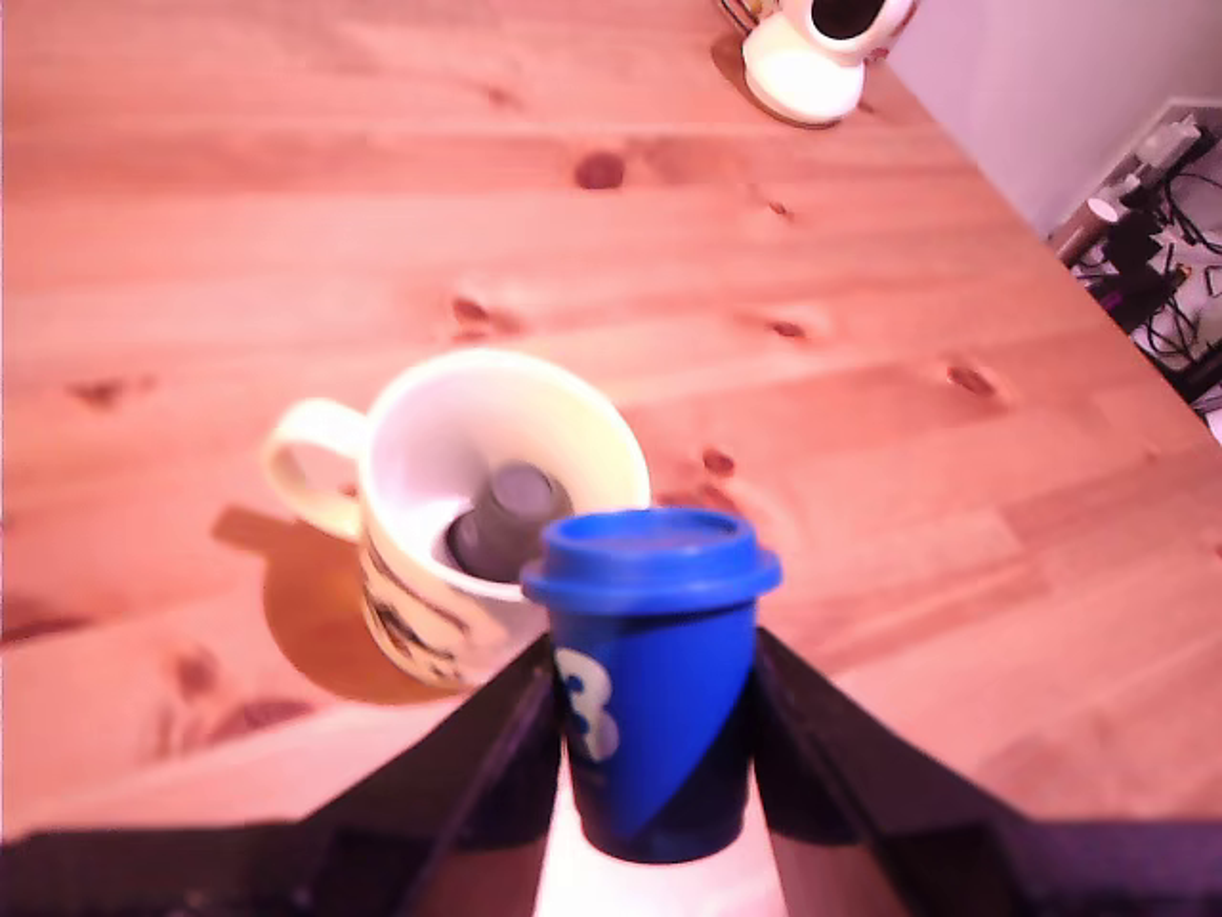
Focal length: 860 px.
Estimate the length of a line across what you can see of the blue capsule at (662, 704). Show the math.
Real span: about 4.9 cm
Opposite edges: (645, 511), (676, 861)
Span in the image = sqrt((676 - 645)^2 + (861 - 511)^2) = 351 px
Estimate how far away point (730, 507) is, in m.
0.37
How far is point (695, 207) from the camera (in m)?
0.49
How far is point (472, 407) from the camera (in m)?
0.28
